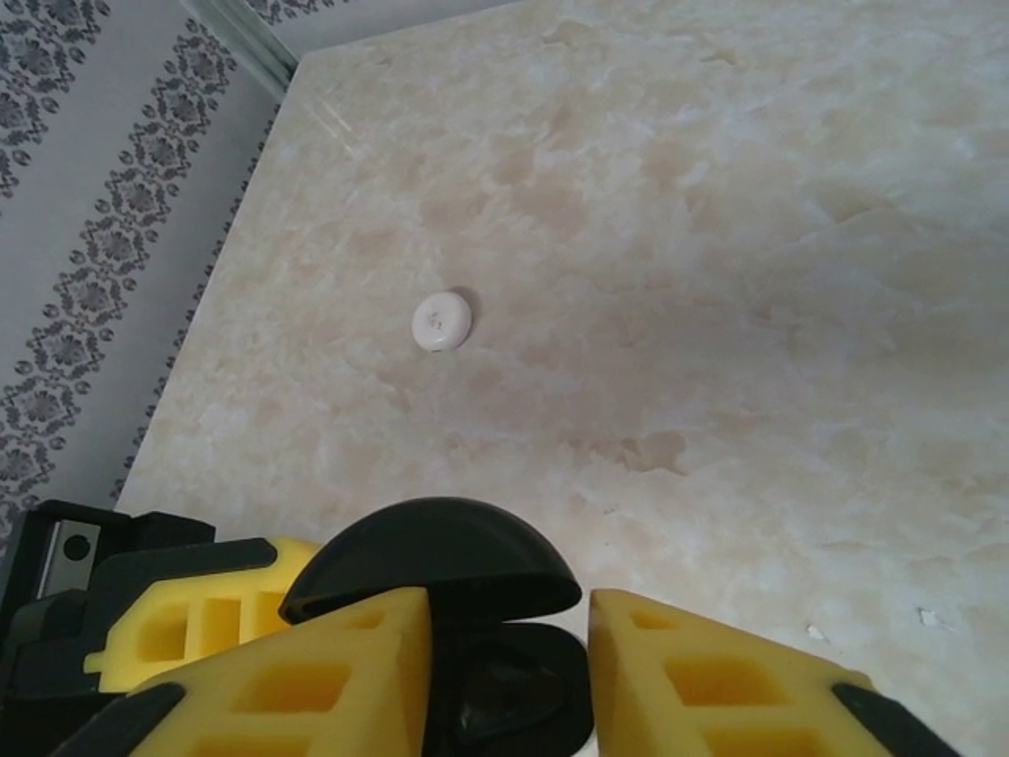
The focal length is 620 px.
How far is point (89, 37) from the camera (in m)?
0.611
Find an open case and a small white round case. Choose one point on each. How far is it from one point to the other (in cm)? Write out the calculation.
Open case: pixel (513, 704), depth ≈ 9.1 cm
Small white round case: pixel (443, 322), depth ≈ 47.4 cm
Offset across the image ≈ 10.6 cm
Depth offset = 47.4 - 9.1 = 38.3 cm
Distance = √(offset across the image² + depth offset²) = √(10.6² + 38.3²) = 39.7 cm
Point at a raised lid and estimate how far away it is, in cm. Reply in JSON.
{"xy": [434, 557], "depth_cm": 9.3}
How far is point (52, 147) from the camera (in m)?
0.592
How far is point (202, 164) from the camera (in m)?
0.726
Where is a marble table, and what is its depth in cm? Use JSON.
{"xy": [757, 237], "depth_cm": 40.6}
